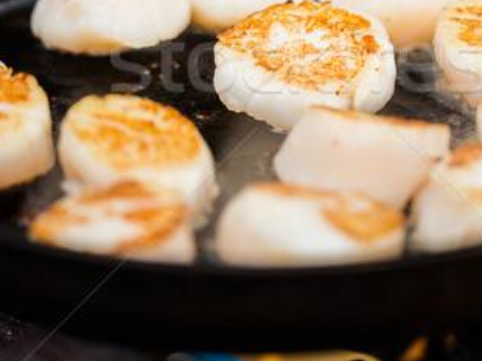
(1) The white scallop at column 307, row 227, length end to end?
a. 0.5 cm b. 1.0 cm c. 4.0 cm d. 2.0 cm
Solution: c
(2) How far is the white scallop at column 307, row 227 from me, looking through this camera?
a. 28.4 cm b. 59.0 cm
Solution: a
